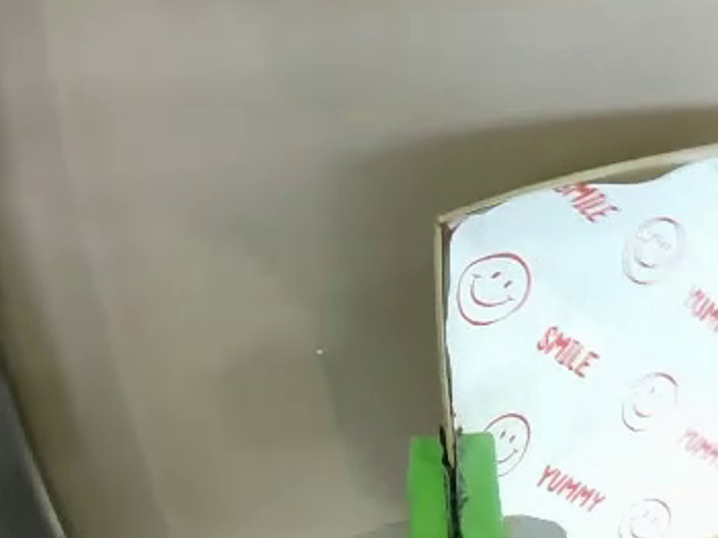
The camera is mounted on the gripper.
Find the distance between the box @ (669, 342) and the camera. Roughly 7.2 inches.
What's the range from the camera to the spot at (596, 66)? Somewhere near 6.6 inches.
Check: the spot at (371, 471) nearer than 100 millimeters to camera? No.
